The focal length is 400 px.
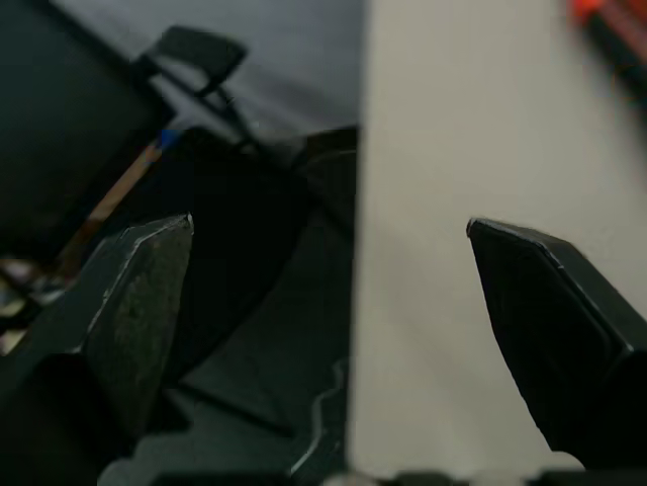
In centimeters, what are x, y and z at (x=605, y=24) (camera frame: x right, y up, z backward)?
(16.8, 13.0, -23.5)

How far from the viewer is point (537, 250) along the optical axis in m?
0.073

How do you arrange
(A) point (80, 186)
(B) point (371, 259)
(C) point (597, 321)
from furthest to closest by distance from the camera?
(A) point (80, 186) > (B) point (371, 259) > (C) point (597, 321)

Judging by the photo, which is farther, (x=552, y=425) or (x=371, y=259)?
(x=371, y=259)

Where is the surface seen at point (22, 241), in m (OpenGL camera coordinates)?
(-0.613, 0.002, -0.797)

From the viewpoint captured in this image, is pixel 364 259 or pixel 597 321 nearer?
pixel 597 321

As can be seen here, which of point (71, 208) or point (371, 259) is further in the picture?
point (71, 208)

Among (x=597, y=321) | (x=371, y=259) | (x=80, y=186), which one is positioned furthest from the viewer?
(x=80, y=186)

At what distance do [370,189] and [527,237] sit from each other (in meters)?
0.182

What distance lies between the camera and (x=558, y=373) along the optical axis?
0.068 metres

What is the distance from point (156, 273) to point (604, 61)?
0.269m

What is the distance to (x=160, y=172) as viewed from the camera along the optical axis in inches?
32.51

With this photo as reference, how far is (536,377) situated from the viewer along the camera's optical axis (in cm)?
7.4

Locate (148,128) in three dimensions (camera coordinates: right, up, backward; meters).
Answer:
(-0.366, 0.237, -0.819)

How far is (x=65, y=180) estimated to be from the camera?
2.628 feet

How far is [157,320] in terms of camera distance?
0.254ft

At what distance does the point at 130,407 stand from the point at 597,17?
0.311 m

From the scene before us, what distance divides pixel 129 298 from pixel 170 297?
18mm

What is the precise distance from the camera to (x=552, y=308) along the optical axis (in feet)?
0.224

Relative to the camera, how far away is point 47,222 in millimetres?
805

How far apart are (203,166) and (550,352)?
2.691 ft

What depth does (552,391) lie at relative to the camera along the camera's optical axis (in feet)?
0.227
